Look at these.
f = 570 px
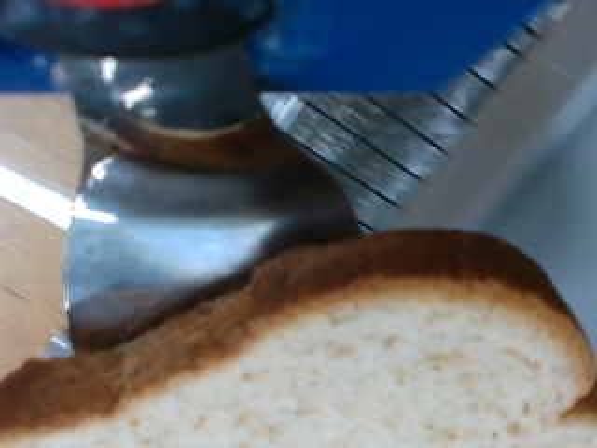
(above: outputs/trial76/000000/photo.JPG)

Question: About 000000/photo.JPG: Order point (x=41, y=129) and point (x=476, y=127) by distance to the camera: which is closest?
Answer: point (x=476, y=127)

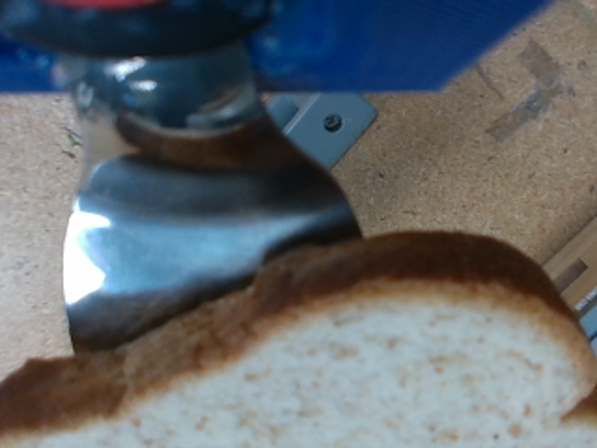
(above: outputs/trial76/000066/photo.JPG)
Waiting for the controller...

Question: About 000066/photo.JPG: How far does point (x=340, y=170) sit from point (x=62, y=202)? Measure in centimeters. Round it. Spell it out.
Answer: fourteen centimetres

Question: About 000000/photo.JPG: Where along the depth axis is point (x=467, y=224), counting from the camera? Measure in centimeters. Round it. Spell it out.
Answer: sixteen centimetres

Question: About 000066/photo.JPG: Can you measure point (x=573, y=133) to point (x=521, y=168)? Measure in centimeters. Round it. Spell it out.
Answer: three centimetres

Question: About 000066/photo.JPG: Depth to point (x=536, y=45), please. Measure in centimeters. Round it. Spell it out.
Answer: twenty-seven centimetres

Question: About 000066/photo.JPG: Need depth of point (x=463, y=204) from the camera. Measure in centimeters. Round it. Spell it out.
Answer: thirty centimetres

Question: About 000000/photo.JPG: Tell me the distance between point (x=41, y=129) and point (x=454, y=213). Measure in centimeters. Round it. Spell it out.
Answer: thirty-two centimetres

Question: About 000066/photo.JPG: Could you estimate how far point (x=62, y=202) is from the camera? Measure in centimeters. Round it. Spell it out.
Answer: twenty-eight centimetres

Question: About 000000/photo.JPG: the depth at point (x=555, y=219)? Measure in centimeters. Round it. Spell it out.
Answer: sixteen centimetres

